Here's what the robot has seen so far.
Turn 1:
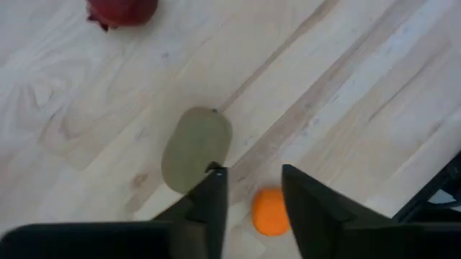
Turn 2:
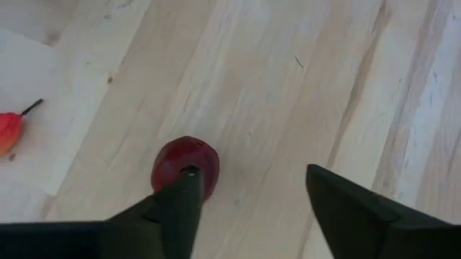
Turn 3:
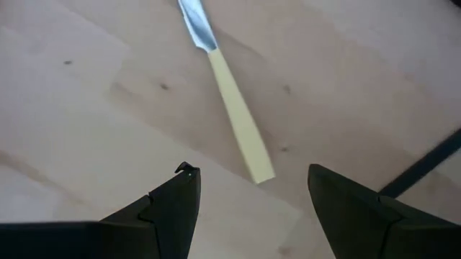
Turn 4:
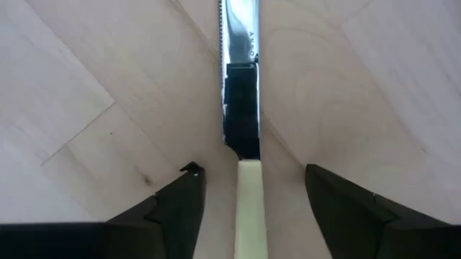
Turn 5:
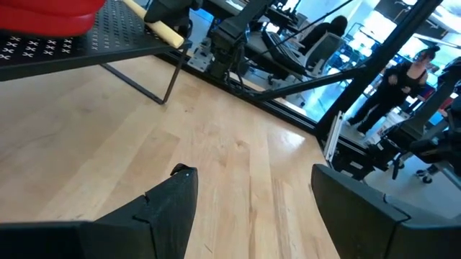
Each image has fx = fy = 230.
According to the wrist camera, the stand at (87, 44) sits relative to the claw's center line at 59 mm up.
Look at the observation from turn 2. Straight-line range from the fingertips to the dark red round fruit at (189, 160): 50 mm.
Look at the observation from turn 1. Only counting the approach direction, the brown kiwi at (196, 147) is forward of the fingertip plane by 75 mm.
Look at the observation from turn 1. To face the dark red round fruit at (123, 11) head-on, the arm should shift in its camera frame up.
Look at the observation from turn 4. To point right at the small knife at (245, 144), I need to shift 5 mm left and 16 mm up.
